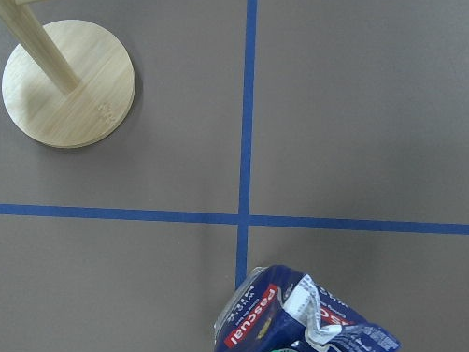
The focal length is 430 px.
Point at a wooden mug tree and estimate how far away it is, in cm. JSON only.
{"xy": [68, 86], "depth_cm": 39.9}
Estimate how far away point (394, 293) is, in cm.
40.0
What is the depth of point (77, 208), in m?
0.411
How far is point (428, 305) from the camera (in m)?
0.398
